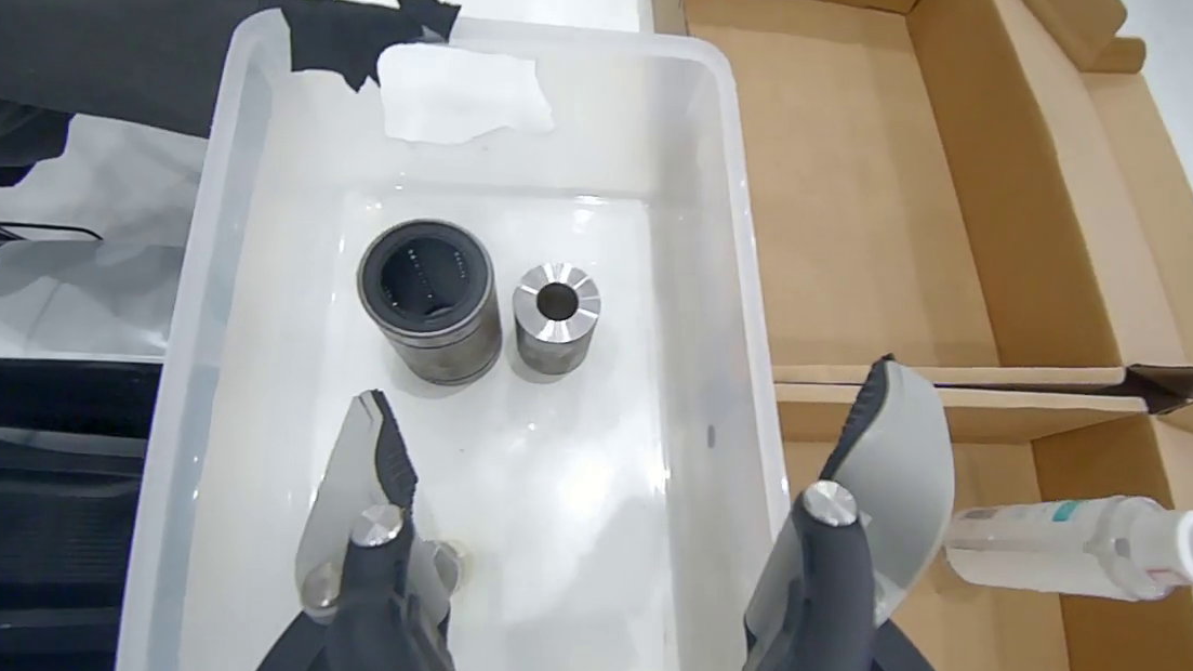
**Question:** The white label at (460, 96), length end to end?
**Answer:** At full length, the white label at (460, 96) measures close to 7.3cm.

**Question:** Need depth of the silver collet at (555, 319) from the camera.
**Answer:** The silver collet at (555, 319) has a depth from the camera of 24.4cm.

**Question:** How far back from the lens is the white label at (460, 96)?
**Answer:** The distance from the camera to the white label at (460, 96) is 23.2cm.

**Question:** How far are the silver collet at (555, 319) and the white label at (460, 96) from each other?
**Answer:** From the silver collet at (555, 319) to the white label at (460, 96) it is 10.9cm.

